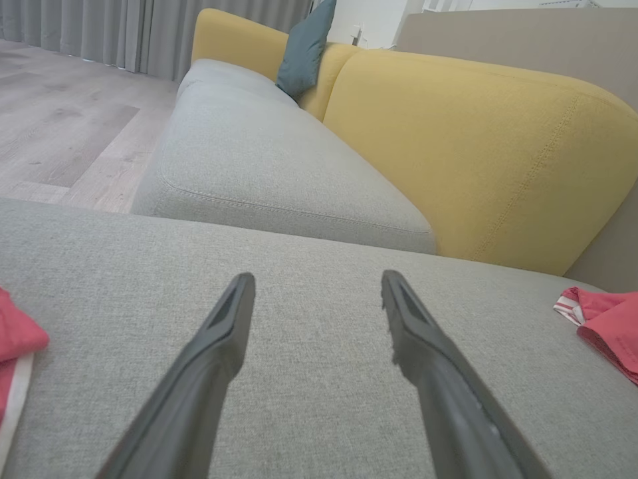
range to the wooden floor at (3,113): 132.2cm
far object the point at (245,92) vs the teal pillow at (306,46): The teal pillow at (306,46)
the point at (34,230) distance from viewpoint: 25.0cm
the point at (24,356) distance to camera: 14.8cm
